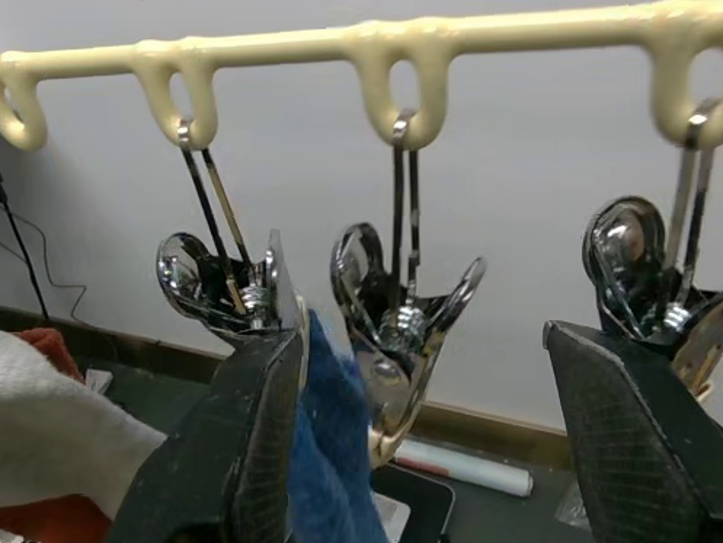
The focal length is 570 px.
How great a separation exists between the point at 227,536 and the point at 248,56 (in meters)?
0.13

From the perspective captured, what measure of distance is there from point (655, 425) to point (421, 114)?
10.4 centimetres

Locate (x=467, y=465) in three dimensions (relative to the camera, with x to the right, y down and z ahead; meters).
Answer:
(0.203, 0.368, 1.078)

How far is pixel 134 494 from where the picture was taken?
0.213ft

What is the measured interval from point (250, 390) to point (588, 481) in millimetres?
53

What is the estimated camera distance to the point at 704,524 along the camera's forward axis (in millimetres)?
59

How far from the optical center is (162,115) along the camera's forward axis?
0.566 feet

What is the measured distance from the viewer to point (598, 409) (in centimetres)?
8.4

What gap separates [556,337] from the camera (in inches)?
4.22

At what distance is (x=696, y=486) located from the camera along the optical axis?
0.06 m

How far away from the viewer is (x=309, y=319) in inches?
6.77

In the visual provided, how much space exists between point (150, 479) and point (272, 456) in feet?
0.06

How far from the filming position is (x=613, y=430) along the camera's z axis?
0.08 metres

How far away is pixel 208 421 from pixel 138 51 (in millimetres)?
128

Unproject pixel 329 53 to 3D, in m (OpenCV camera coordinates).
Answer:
(-0.008, -0.056, 0.147)

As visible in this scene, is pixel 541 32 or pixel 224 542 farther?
pixel 541 32

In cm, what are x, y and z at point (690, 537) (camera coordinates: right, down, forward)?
(3.6, 2.9, 6.1)

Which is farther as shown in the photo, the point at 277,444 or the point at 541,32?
the point at 541,32

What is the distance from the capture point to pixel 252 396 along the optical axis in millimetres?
77

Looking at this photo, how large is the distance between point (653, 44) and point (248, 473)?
12.0cm
